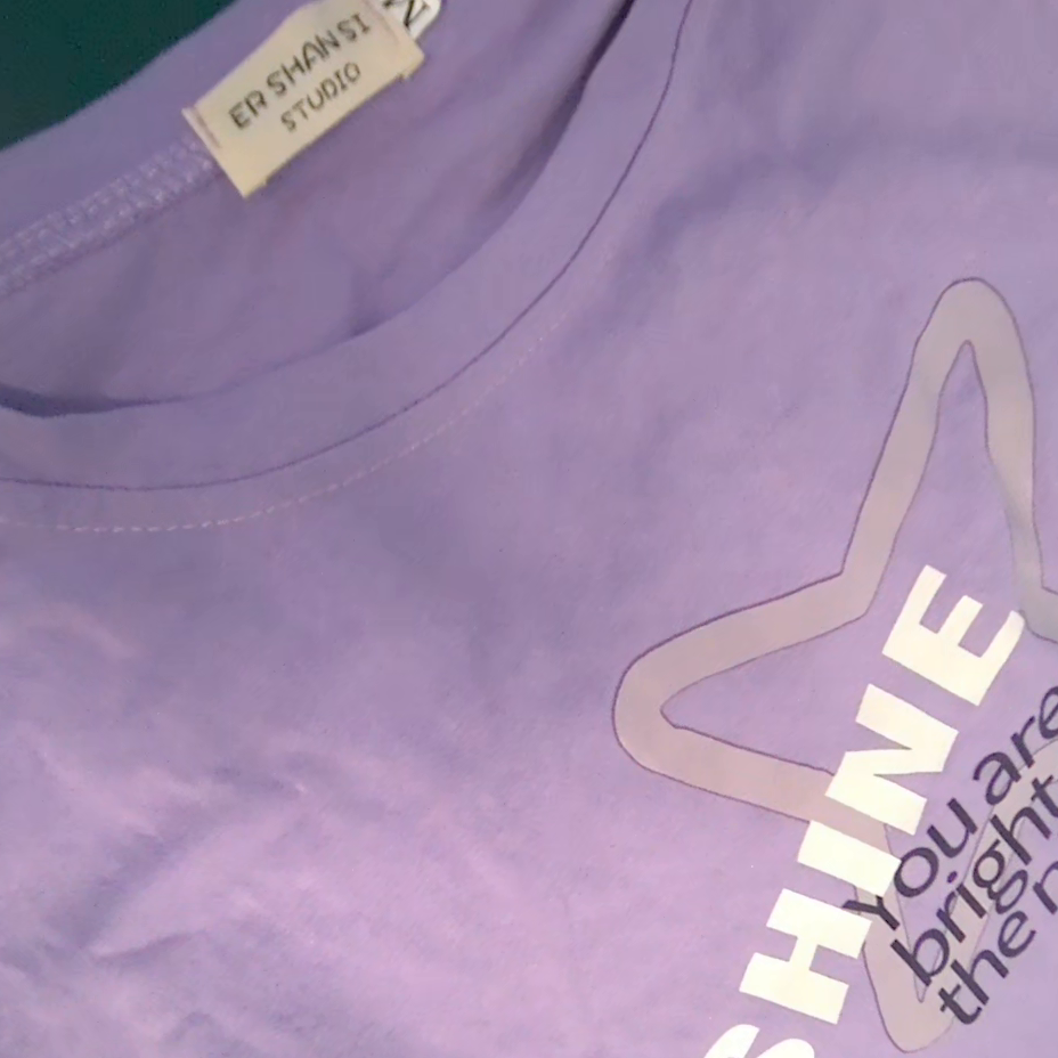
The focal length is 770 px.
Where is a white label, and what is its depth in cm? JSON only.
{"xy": [336, 54], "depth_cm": 13.7}
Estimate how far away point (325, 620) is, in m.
0.15
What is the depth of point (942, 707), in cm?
19.5
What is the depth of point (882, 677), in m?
0.19
